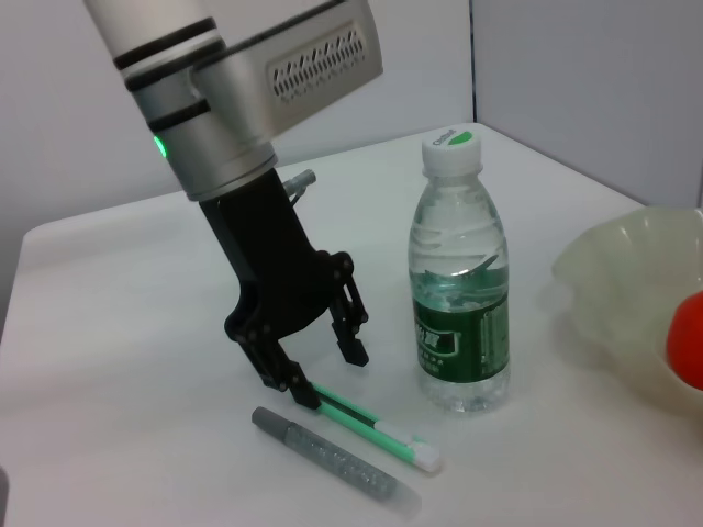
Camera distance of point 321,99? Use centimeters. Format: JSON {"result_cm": 33.2}
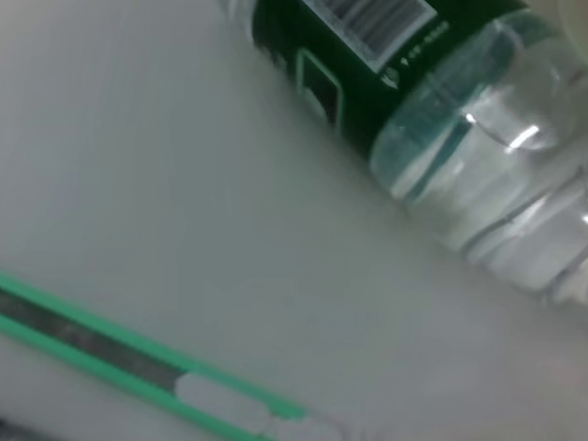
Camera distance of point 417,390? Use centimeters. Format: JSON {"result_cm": 24.4}
